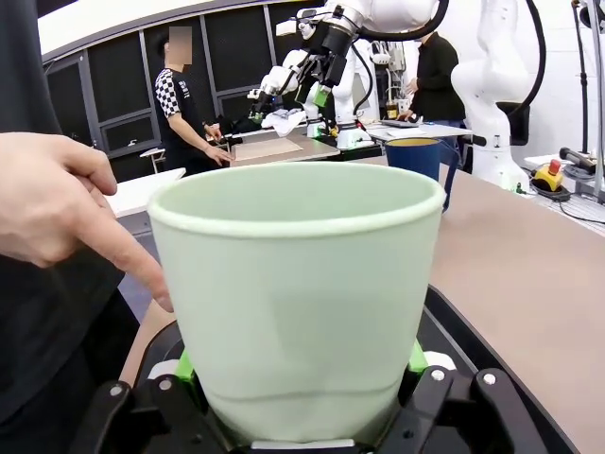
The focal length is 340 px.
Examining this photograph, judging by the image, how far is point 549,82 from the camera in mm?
2251

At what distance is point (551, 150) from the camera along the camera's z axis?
8.066 feet

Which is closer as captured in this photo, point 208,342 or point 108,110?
point 208,342

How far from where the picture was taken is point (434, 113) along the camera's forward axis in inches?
94.50

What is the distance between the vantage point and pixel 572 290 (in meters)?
0.263

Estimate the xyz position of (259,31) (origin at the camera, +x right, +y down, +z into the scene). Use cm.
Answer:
(-57.5, -272.6, 406.8)

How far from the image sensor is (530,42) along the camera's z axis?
2.296 m

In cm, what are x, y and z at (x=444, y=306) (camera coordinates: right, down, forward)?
(12.2, 6.3, 27.2)

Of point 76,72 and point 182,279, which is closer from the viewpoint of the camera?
point 182,279

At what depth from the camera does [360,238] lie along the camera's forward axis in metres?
0.065

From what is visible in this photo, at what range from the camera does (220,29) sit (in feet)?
12.980

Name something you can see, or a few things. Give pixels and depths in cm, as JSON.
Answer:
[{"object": "green cup", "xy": [298, 302], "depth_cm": 6.9}]

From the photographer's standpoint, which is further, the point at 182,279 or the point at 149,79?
the point at 149,79

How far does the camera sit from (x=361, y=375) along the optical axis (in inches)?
3.27

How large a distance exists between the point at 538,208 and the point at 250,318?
0.557 metres

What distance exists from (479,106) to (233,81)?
4.118 meters

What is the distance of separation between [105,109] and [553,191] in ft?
16.583

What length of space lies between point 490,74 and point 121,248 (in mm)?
875
